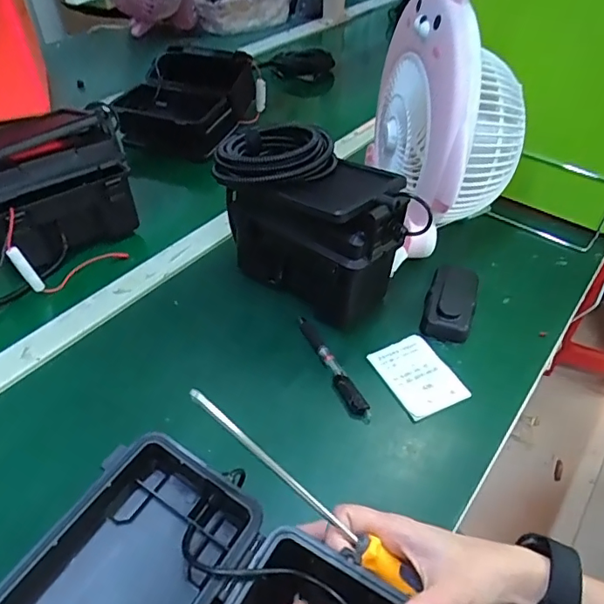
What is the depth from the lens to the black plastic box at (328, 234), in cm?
56.6
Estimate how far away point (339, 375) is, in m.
0.518
